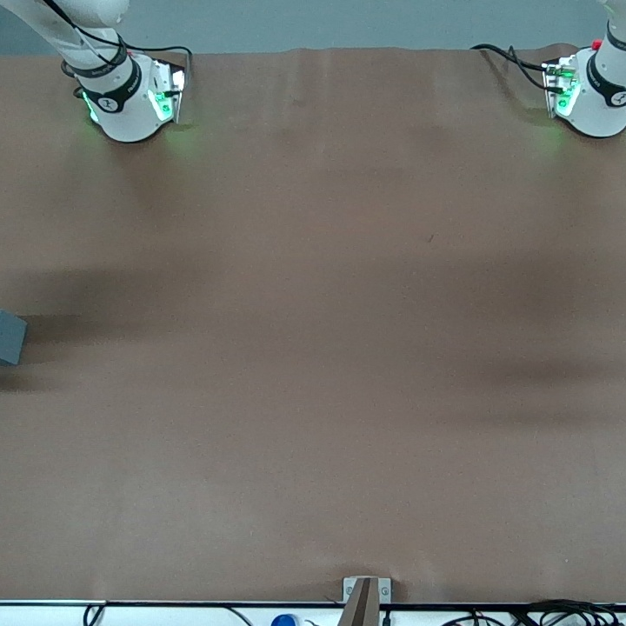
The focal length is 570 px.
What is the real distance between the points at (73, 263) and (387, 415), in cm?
72.0
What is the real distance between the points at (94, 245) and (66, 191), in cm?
15.4
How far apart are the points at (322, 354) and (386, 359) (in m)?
0.126
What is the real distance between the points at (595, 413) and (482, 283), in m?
0.325
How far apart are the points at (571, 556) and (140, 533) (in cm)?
74.6
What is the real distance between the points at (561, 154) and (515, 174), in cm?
11.8
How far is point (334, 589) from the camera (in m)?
0.966
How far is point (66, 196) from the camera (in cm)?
124.6
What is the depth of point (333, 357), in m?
1.108
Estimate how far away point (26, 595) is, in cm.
96.9
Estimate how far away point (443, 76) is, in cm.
133.6
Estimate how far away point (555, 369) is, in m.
1.088
